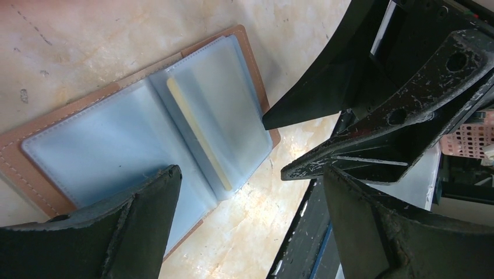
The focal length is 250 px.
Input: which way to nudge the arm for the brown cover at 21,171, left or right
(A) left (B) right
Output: A
